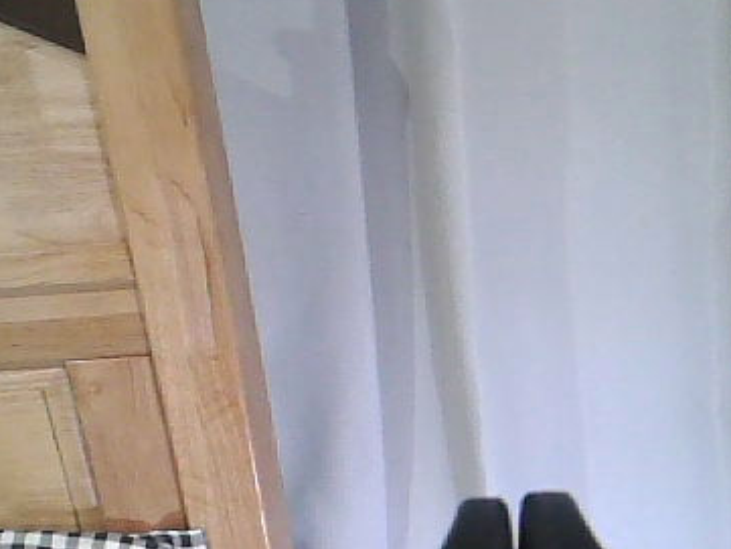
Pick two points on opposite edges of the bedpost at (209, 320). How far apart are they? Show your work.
True size ≈ 7.2 cm
Edge pixels: (148, 332), (251, 313)
Size in pixels = sqrt((251 - 148)^2 + (332 - 313)^2) = 105 px
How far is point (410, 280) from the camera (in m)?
0.83
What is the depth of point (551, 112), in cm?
78.3
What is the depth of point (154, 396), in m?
0.73
